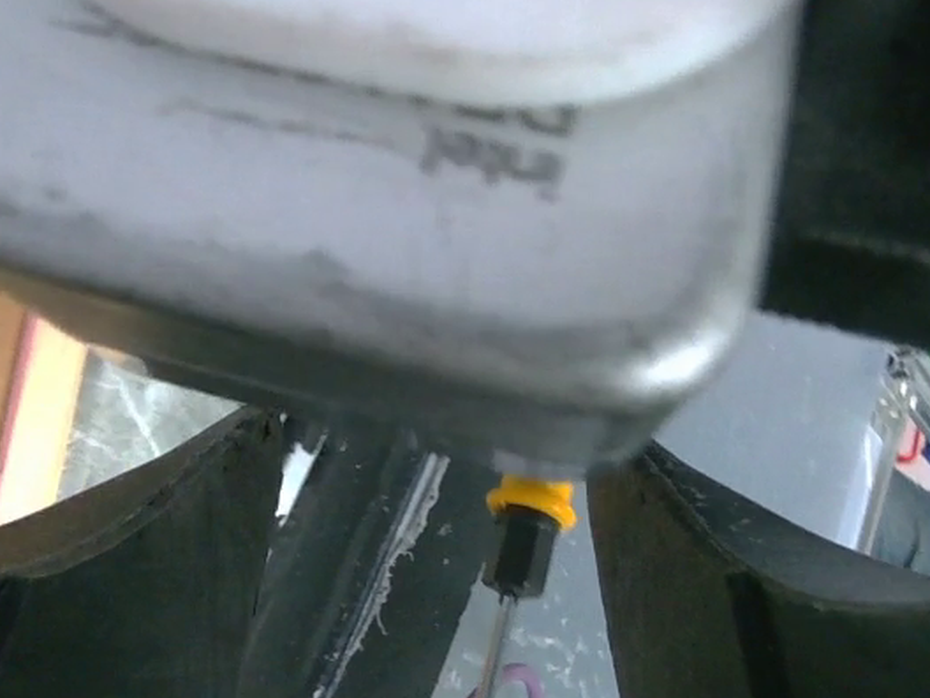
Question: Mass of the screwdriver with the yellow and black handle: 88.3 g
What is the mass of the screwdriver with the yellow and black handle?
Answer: The screwdriver's mass is 88.3 g.

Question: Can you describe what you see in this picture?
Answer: A scuffed pale grey casing fills the top of my view, with dark gripper fingers below it on either side and a screwdriver with a yellow and black handle between them, above a grey surface.

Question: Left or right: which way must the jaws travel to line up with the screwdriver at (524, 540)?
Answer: Right.

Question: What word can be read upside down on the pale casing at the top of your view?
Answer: The word "intel" is printed on it.

